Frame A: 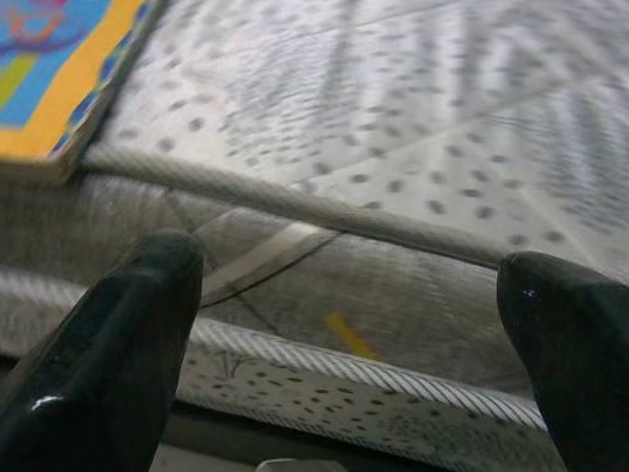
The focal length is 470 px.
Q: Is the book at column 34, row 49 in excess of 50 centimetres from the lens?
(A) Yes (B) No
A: B
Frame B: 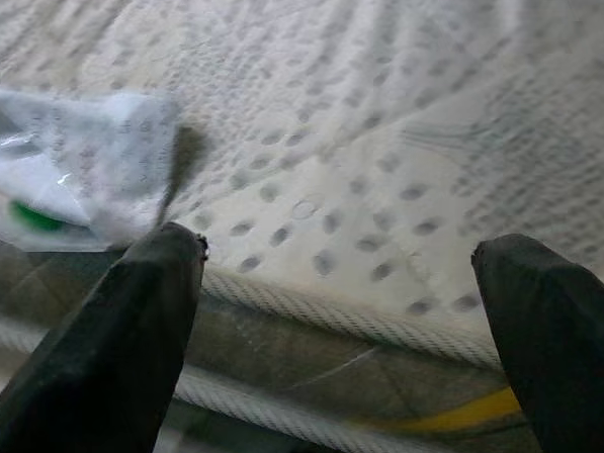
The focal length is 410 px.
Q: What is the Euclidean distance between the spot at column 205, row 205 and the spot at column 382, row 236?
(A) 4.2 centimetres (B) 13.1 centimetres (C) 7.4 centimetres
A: C
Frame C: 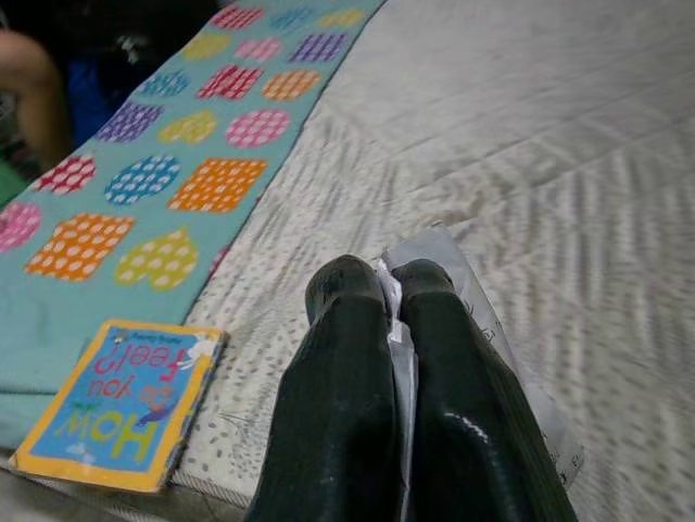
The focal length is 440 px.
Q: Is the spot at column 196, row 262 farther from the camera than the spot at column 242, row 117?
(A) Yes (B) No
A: B
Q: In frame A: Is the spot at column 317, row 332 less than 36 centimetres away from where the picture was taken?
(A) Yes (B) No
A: A
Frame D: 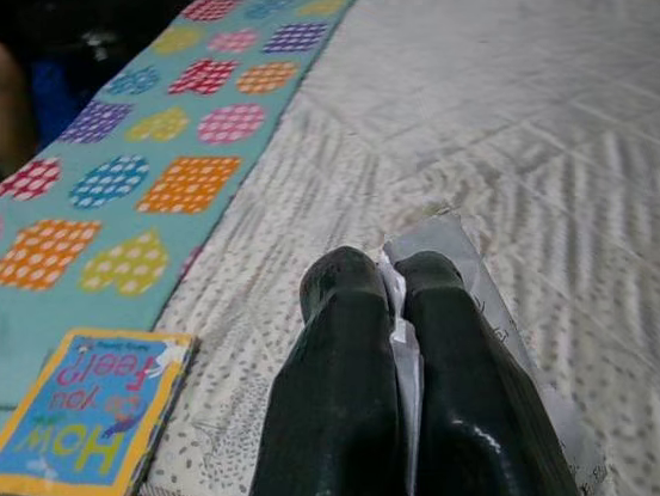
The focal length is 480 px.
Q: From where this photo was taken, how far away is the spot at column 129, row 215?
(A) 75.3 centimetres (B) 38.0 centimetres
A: A
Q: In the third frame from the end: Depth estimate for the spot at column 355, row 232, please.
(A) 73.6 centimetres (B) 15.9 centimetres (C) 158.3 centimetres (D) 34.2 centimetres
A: B
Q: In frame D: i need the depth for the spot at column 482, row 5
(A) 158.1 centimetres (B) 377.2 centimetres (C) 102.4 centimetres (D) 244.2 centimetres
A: C
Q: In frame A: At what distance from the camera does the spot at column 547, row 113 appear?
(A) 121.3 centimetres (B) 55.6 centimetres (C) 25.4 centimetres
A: C
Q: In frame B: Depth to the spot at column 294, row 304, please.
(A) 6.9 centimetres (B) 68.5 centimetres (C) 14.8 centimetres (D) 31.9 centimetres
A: C
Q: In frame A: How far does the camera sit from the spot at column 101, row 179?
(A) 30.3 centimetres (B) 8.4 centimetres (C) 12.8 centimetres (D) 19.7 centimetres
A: D
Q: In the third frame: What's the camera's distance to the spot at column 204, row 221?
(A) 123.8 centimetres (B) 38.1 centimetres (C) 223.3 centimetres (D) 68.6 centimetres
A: D
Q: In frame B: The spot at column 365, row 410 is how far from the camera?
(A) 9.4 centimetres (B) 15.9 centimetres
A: B
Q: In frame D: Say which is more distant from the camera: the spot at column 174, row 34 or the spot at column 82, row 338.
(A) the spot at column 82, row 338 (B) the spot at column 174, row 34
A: B
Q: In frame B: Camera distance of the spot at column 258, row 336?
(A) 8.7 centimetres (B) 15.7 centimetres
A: B
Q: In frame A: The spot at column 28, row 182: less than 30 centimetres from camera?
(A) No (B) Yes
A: B
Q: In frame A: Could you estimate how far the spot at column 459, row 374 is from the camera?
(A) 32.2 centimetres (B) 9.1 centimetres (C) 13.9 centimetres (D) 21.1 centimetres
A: D
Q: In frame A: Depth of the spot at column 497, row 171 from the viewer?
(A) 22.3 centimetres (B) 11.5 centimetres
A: A
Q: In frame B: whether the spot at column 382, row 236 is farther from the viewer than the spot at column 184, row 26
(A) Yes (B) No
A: B
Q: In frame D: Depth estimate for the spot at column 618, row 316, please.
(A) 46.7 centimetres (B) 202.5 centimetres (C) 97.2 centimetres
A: A
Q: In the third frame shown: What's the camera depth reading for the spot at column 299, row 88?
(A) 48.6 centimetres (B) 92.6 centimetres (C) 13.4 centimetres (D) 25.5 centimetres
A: B
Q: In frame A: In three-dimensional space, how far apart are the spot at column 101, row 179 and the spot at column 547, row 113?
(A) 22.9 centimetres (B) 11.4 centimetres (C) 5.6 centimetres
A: A
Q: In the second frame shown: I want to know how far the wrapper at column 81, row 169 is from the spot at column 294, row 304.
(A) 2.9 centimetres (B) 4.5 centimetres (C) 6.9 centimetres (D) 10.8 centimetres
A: D
